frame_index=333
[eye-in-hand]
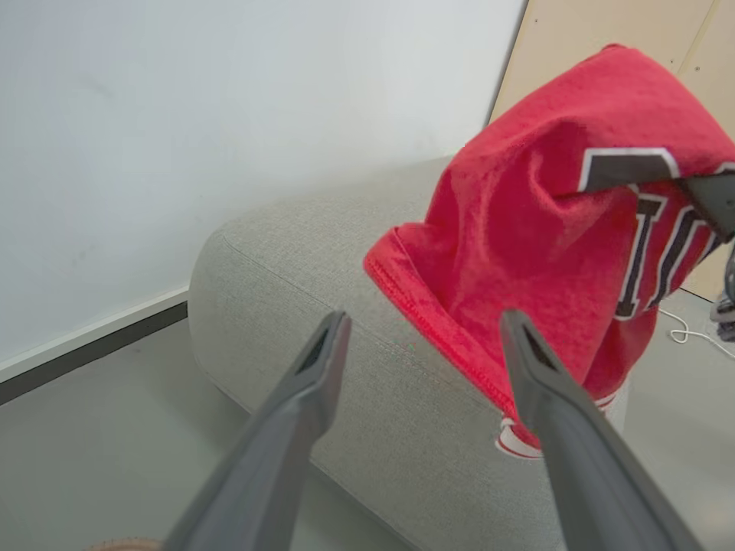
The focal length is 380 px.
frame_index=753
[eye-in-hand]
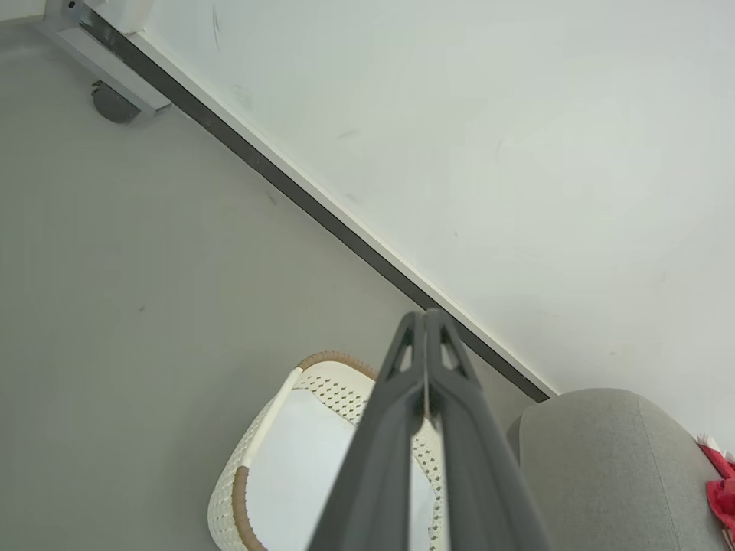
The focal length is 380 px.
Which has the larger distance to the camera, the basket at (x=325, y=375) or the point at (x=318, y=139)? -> the point at (x=318, y=139)
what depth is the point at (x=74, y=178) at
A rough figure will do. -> around 0.56 metres
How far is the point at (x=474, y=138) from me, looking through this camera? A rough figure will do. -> around 0.63 metres
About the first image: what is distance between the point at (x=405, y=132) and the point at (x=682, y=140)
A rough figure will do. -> around 1.05 metres
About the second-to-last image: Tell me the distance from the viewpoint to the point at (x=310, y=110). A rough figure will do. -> around 0.82 metres
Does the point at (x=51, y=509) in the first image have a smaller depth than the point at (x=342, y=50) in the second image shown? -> yes
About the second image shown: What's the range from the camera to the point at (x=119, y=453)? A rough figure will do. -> around 0.42 metres
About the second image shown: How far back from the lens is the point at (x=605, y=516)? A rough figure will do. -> around 0.46 metres
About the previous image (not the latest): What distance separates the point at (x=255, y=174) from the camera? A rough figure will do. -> around 0.79 metres
